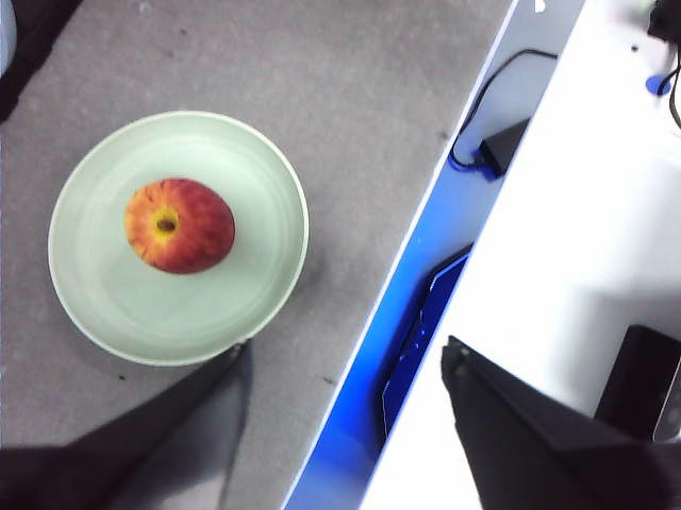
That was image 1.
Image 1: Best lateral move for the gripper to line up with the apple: left.
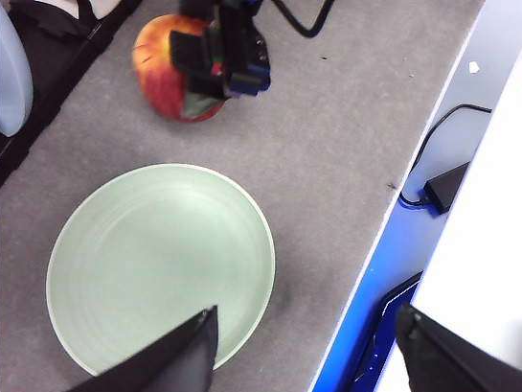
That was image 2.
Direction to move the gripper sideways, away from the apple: right.
